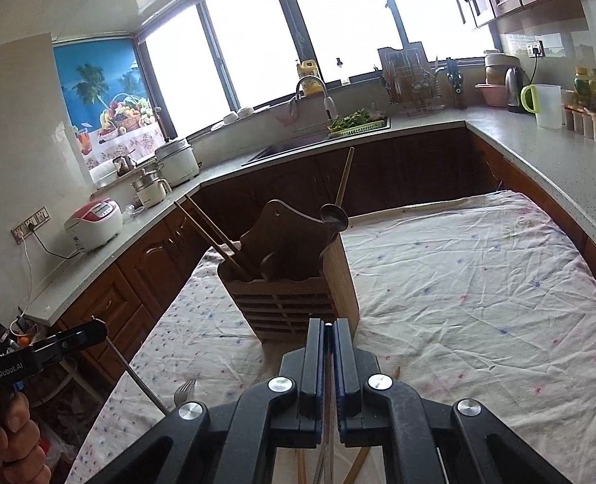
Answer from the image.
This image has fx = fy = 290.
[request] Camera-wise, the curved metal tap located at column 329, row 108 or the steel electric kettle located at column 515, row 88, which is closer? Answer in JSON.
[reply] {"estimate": "steel electric kettle"}
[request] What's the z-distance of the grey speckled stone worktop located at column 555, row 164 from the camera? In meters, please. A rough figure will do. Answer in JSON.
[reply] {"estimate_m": 0.5}
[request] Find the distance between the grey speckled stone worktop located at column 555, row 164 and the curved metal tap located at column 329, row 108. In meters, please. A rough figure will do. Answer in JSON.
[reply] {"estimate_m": 1.3}
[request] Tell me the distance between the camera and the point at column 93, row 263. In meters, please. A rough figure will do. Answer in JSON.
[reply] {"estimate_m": 1.0}
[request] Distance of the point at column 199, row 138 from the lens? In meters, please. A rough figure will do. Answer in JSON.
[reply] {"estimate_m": 2.1}
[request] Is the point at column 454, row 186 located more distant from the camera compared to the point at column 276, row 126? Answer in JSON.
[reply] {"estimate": false}
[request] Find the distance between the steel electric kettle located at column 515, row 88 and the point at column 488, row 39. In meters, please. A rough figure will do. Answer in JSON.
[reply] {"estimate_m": 0.8}
